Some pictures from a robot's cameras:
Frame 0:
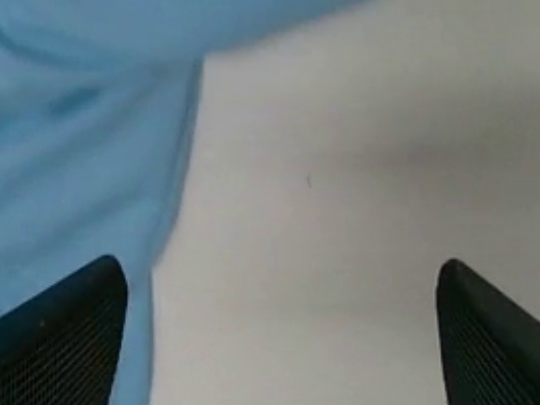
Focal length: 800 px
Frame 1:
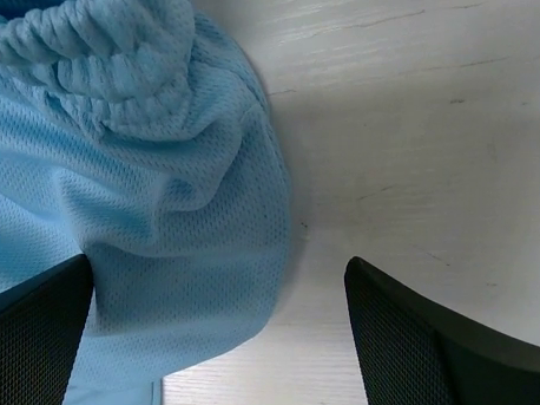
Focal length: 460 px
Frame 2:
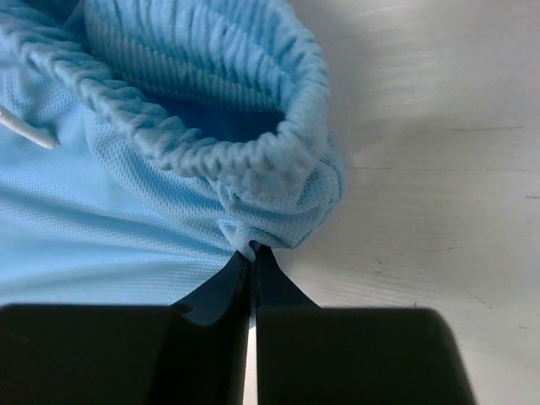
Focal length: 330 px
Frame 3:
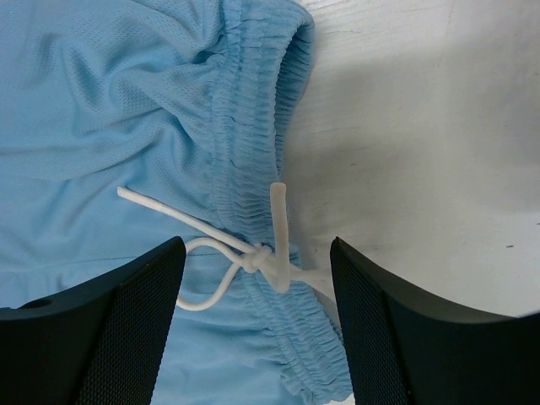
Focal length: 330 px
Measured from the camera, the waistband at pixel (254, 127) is 16.5cm away.
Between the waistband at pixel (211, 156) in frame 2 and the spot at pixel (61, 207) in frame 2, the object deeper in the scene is the spot at pixel (61, 207) in frame 2.
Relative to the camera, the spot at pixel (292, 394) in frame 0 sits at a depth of 30.7cm.
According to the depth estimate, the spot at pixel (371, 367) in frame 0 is 29.2cm from the camera.
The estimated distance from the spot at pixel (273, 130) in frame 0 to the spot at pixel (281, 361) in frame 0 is 9.5cm.
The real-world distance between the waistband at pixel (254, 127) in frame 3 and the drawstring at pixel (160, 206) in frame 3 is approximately 8.9cm.
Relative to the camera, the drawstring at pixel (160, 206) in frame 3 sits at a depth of 21.4cm.
